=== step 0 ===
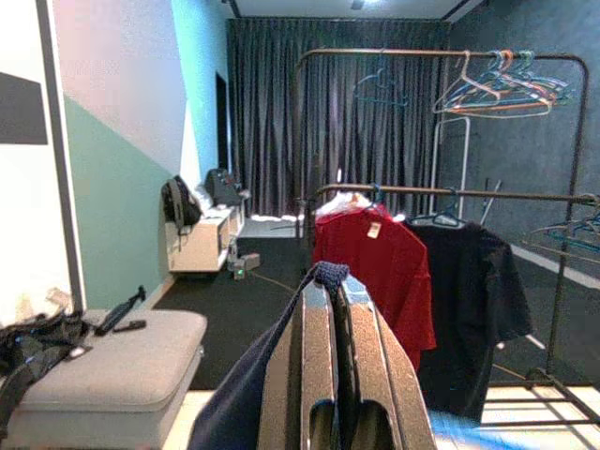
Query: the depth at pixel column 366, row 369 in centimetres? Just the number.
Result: 7.0
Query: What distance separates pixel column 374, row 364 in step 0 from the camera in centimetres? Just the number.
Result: 7.2
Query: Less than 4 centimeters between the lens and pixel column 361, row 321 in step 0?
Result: no
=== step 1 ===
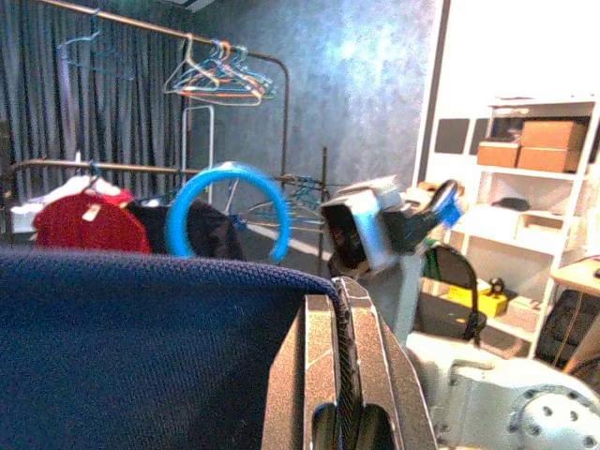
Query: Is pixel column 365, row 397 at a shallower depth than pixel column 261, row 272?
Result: yes
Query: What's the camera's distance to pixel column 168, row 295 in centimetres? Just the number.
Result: 9.8
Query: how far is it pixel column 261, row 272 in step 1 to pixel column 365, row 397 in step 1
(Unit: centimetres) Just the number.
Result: 4.2
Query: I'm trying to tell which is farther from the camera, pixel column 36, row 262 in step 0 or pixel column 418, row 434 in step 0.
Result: pixel column 36, row 262 in step 0
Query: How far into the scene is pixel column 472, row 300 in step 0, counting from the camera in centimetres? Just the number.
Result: 108.9
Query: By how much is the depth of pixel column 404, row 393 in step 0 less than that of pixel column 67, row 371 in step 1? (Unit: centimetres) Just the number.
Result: 3.3
